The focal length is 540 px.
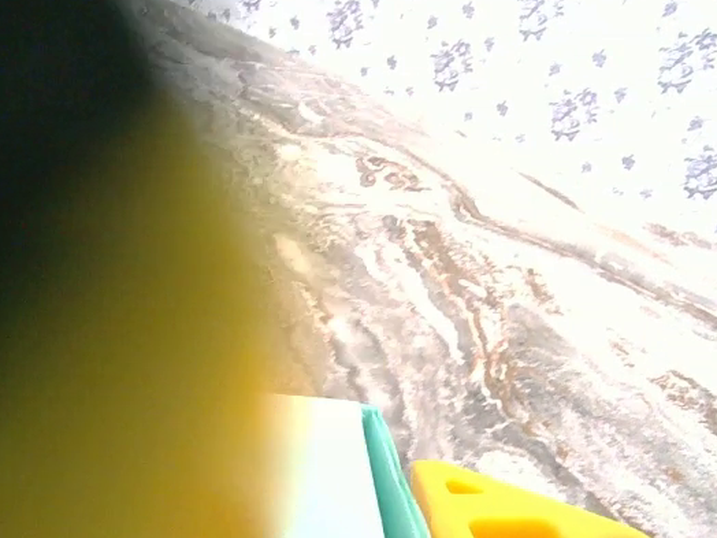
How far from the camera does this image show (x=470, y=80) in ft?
1.59

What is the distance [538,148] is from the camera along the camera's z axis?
0.48 metres

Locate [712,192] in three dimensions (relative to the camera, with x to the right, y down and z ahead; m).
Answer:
(0.281, -0.061, 0.420)

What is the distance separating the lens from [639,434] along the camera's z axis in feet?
0.74

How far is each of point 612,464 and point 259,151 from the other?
27.0 cm

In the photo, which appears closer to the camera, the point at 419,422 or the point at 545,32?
the point at 419,422

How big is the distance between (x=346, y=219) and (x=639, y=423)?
0.595 feet

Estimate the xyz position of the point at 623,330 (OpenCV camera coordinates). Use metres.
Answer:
(0.142, 0.033, 0.284)

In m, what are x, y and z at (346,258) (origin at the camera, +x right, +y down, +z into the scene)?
(-0.006, -0.006, 0.282)

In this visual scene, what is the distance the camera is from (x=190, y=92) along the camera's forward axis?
1.324ft

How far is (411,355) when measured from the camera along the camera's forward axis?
235 millimetres

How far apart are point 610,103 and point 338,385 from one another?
1.161 feet

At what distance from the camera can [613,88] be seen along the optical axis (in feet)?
1.40

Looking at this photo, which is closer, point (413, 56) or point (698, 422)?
point (698, 422)

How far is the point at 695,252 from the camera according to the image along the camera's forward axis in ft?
1.23

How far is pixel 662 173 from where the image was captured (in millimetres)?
433

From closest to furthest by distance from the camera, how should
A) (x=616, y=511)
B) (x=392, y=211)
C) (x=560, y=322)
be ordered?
1. (x=616, y=511)
2. (x=560, y=322)
3. (x=392, y=211)

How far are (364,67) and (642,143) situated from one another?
0.864 ft

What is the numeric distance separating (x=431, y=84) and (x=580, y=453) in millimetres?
382

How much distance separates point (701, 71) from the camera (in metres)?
0.39

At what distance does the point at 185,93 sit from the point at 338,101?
0.12 m

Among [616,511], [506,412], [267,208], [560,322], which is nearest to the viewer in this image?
[616,511]

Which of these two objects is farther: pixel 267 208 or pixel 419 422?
pixel 267 208
